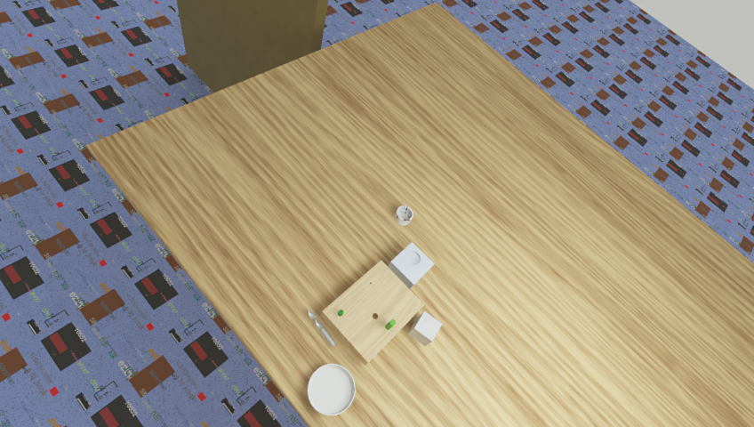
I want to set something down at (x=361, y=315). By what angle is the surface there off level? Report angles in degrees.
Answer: 0°
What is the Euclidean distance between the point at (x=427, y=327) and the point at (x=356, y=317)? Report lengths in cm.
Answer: 13.6 cm
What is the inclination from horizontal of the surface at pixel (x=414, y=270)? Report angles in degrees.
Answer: 0°
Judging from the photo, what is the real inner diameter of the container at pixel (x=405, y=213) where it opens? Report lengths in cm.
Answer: 3.3 cm
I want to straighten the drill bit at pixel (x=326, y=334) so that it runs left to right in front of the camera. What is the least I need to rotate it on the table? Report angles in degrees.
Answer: 49°
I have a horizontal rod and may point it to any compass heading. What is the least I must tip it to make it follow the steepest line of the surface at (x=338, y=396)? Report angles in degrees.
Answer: 0°
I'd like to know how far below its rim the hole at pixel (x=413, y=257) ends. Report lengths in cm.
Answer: 0.7 cm
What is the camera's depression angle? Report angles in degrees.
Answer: 56°
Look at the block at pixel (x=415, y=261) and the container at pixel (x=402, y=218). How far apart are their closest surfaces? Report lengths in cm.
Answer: 6.2 cm
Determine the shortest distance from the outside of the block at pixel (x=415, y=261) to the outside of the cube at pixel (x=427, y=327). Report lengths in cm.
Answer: 5.5 cm
